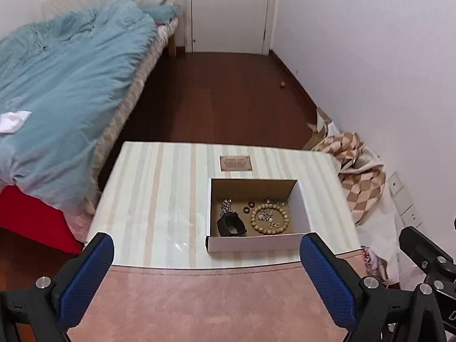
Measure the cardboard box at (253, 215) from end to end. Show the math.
Real size ≈ 19.1 cm
Endpoints: (207, 215), (307, 215)
Apparent size = 307 - 207 = 100 px
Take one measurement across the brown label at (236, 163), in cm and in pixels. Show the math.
Real size ≈ 7.4 cm
Endpoints: (220, 163), (251, 163)
Apparent size = 251 - 220 = 31 px
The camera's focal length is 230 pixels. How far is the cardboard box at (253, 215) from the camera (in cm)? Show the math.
Depth = focal length × real size / apparent size = 230 × 19.1 / 100 = 43.9 cm
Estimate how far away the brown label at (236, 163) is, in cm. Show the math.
Depth = focal length × real size / apparent size = 230 × 7.4 / 31 = 54.9 cm
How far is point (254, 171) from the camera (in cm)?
52.2
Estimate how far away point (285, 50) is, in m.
1.852
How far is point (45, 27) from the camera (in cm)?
129.9
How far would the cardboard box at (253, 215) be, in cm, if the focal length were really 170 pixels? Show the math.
Depth = focal length × real size / apparent size = 170 × 19.1 / 100 = 32.5 cm
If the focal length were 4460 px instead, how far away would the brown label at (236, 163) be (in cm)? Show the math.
Depth = focal length × real size / apparent size = 4460 × 7.4 / 31 = 1064.6 cm
